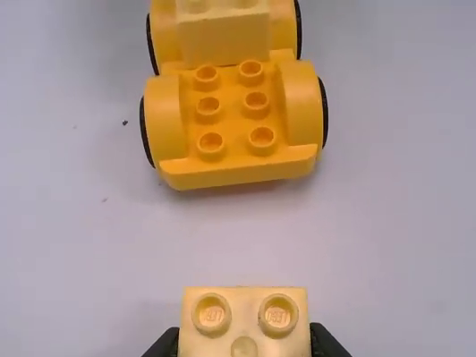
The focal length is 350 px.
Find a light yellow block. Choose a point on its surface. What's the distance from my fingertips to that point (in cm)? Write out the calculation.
Where the fingertips would meet: pixel (245, 344), depth: about 9.5 cm
Light yellow block: pixel (221, 31), depth: about 11.8 cm
Ahead = object depth - fingertip depth = 11.8 - 9.5 = 2.3 cm
Right of the fingertips: about -0.8 cm
Down from the fingertips: about -9.8 cm
Distance = sqrt(ahead^2 + right^2 + down^2) = sqrt(2.3^2 + (-0.8)^2 + (-9.8)^2) = 10.1 cm
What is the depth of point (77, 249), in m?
0.119
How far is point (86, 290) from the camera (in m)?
0.112
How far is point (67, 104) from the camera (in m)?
0.152
